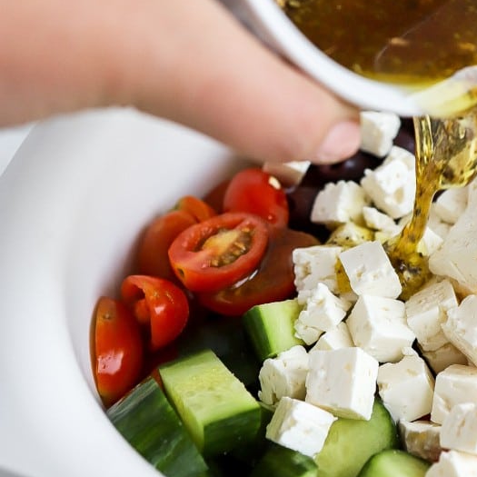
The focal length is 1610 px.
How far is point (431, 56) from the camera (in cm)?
30.9
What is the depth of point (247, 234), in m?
0.388
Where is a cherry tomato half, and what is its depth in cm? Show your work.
Pixel: (264, 277)
Opposite edges: (219, 313), (312, 235)
Span in the image = √((312 - 219)² + (313 - 235)²) = 121 px
True span ≈ 2.9 cm
Distance from the camera = focal length · true span / span in the image = 1610 · 2.9 / 121 = 38.6 cm
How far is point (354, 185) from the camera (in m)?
0.401
